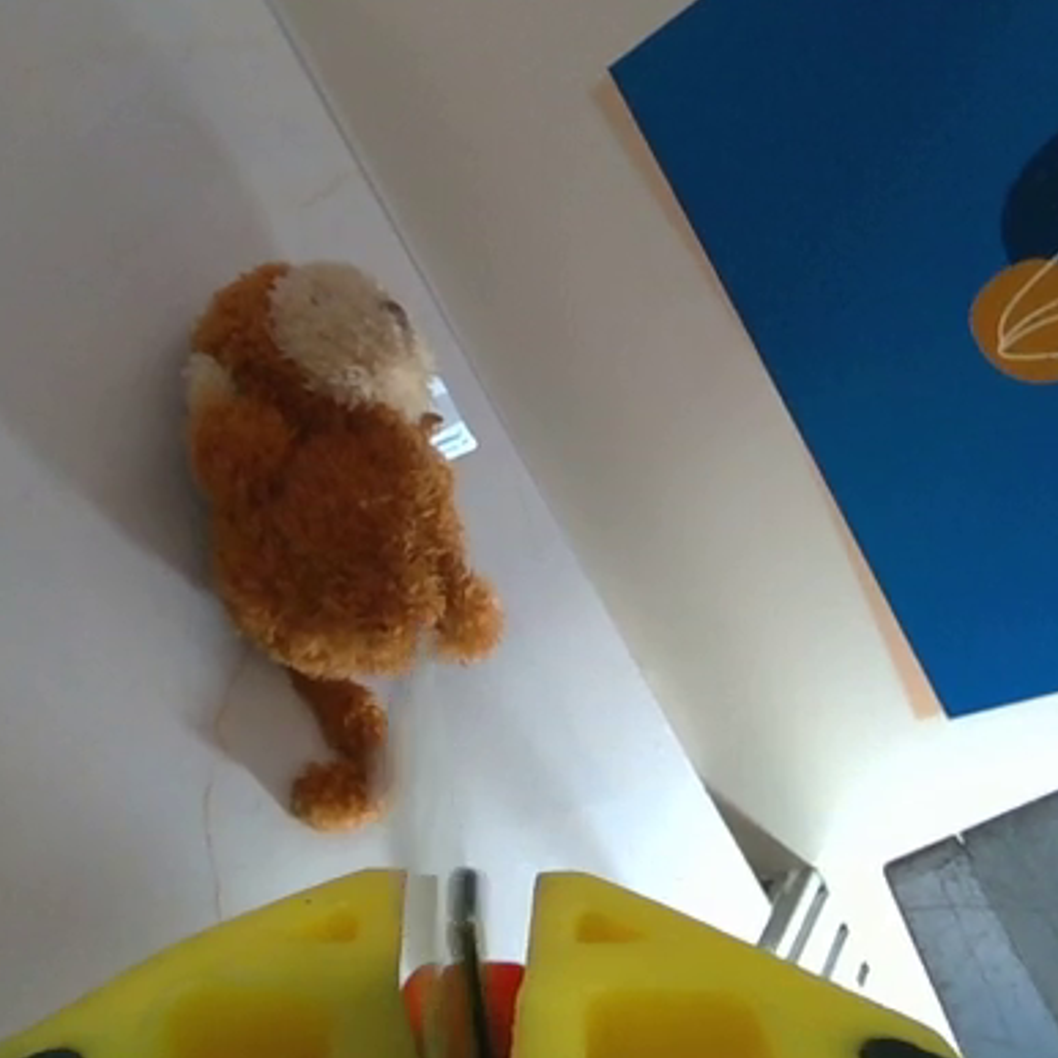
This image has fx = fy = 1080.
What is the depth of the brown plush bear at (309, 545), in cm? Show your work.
True size ≈ 9.7 cm
Edge pixels: (215, 573), (457, 502)
Apparent size = √((457 − 215)² + (573 − 502)²) = 252 px
Depth = focal length × true size / apparent size = 1080 × 9.7 / 252 = 41.6 cm
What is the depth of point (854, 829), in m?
0.673
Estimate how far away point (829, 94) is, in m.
0.540
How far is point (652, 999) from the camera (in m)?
0.071
